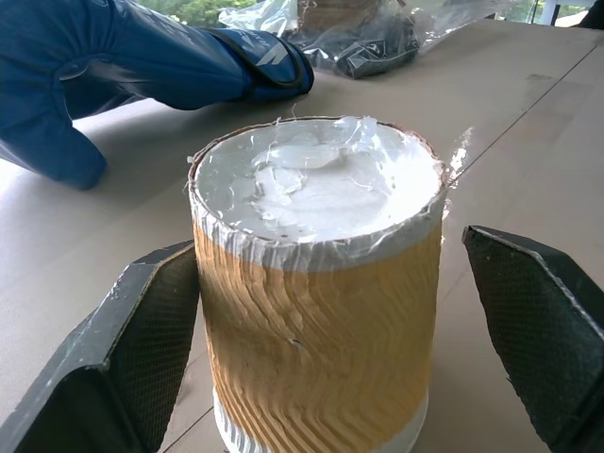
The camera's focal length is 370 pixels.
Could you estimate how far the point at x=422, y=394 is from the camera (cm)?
approximately 9.2 cm
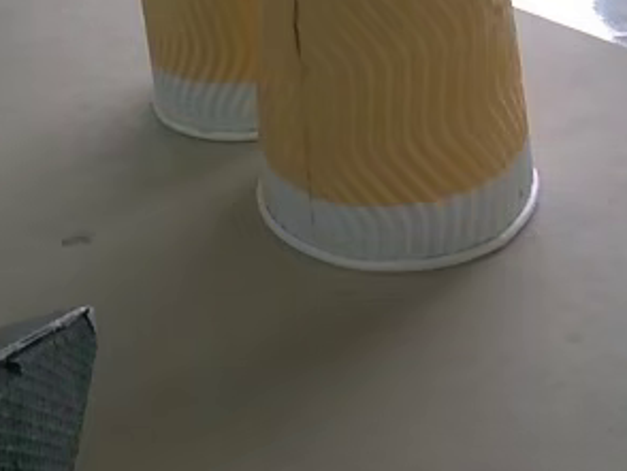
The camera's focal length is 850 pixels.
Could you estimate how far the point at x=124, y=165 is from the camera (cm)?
approximately 25.1 cm
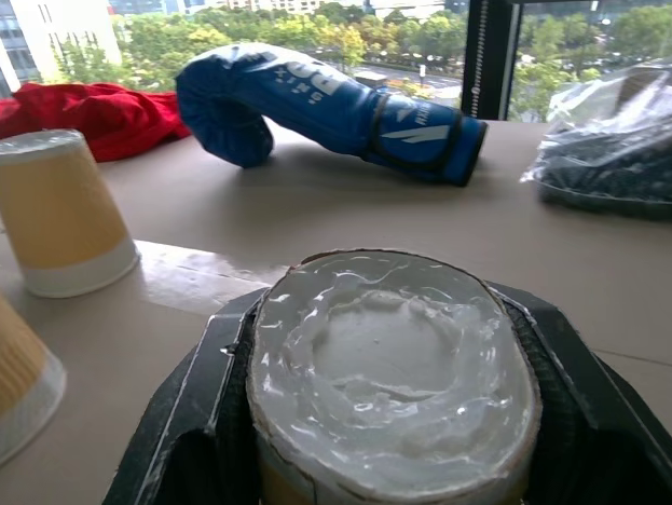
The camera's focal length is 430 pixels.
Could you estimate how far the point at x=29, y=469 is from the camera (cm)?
approximately 14.9 cm
